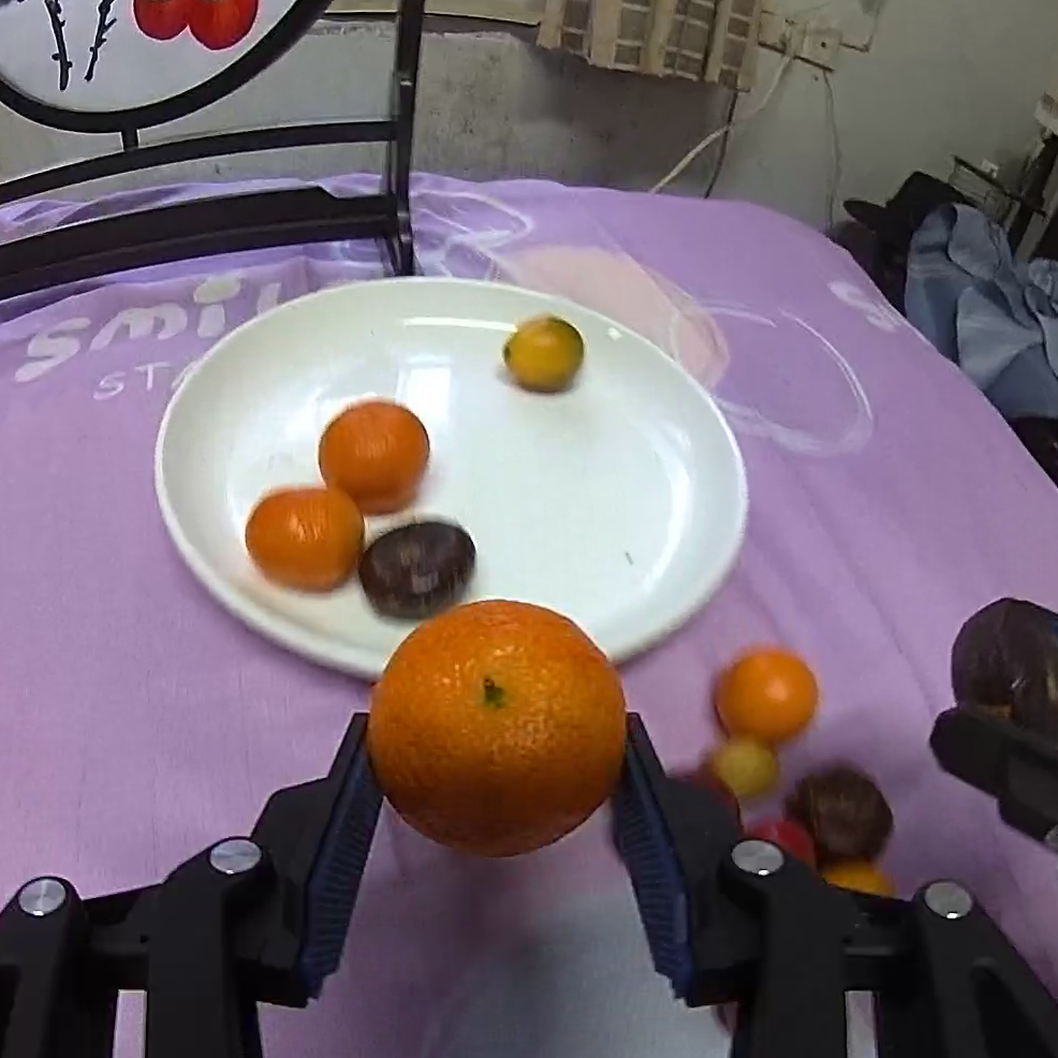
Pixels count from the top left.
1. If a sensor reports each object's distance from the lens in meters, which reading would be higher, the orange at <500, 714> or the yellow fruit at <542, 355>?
the yellow fruit
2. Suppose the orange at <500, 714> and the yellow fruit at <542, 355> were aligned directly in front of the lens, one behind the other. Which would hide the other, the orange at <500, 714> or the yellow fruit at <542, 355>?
the orange
